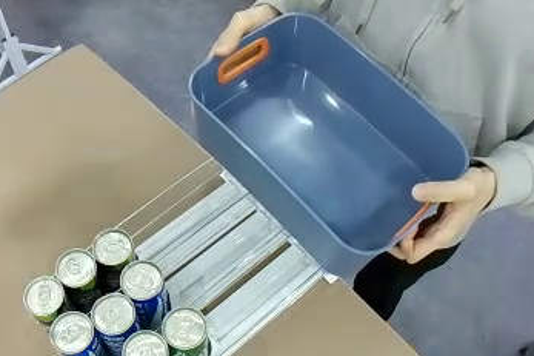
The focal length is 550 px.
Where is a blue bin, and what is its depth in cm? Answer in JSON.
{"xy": [328, 142], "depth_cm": 66.0}
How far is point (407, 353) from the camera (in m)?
0.74
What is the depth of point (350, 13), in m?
0.64
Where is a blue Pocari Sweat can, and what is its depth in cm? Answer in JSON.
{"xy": [73, 330], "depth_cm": 62.2}
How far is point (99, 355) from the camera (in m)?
0.66
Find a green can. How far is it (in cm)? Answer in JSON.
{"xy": [185, 324], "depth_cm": 62.4}
